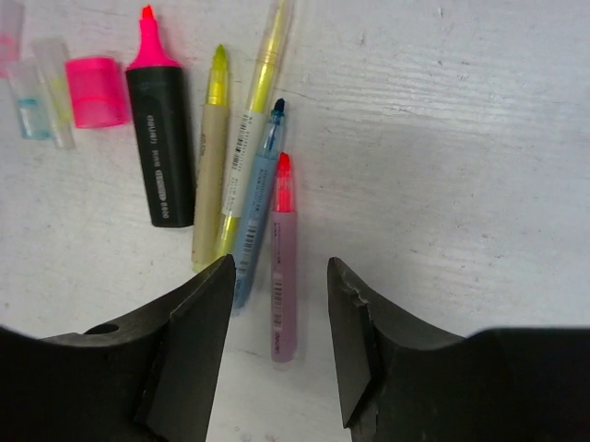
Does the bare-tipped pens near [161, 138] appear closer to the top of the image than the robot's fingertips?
Yes.

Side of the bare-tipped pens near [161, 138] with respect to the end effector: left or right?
I'm going with left.

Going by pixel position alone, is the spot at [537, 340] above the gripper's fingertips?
No.

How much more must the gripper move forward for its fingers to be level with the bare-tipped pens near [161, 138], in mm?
52 mm in the pointing direction.

